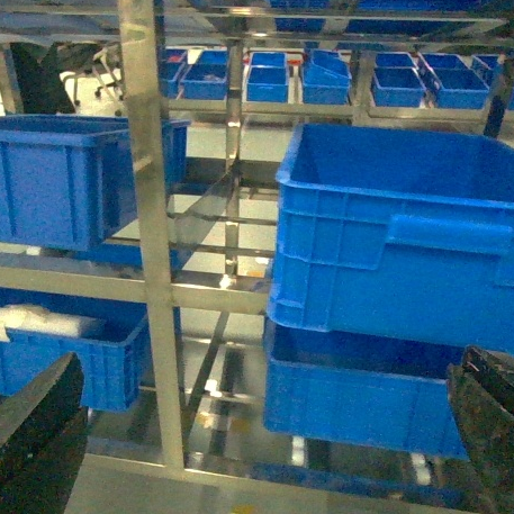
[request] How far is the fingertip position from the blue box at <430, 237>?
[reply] Approximately 0.353 meters.
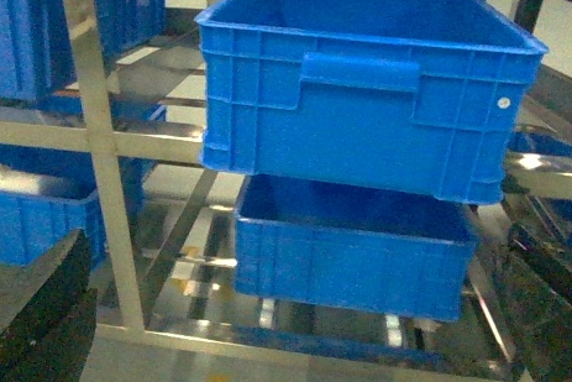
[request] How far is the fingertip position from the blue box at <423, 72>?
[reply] Approximately 0.385 meters.
